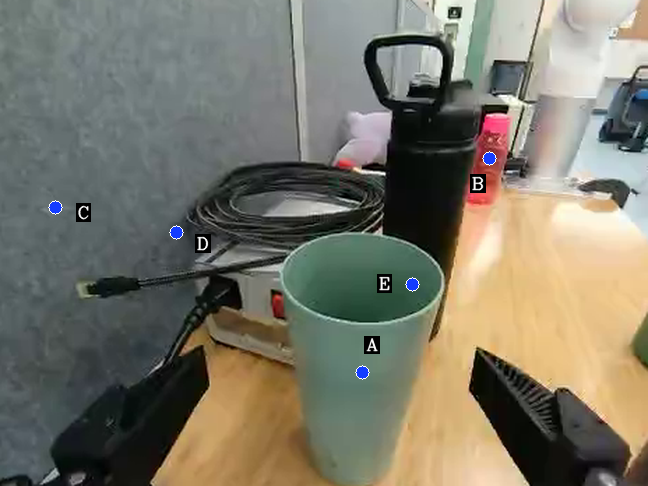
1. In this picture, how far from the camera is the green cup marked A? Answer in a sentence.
The green cup marked A lies at roughly 6.3 inches from the camera.
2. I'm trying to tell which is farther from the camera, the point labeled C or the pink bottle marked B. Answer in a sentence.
Of the two, the point labeled C and the pink bottle marked B, the farther is the pink bottle marked B.
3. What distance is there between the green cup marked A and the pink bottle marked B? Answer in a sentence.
The Euclidean distance from the green cup marked A to the pink bottle marked B measures 25.9 inches.
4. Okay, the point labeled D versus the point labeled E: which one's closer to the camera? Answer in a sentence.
The nearer to the camera, of the point labeled D and the point labeled E, is the point labeled E.
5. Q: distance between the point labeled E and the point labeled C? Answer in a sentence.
Between the point labeled E and the point labeled C, the distance is 11.2 inches.
